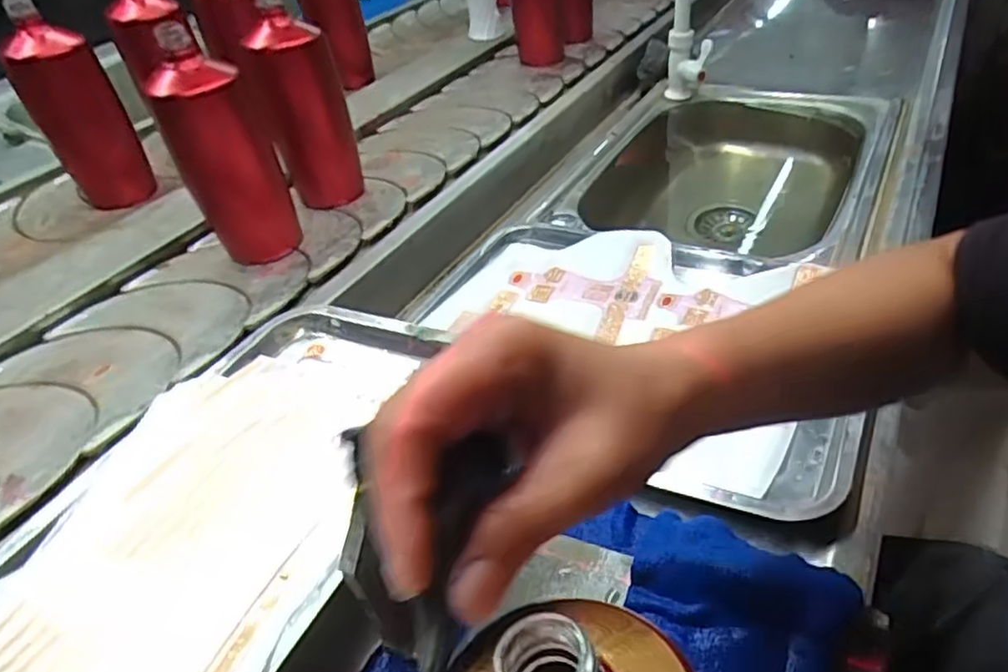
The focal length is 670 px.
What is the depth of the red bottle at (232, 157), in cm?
62.4
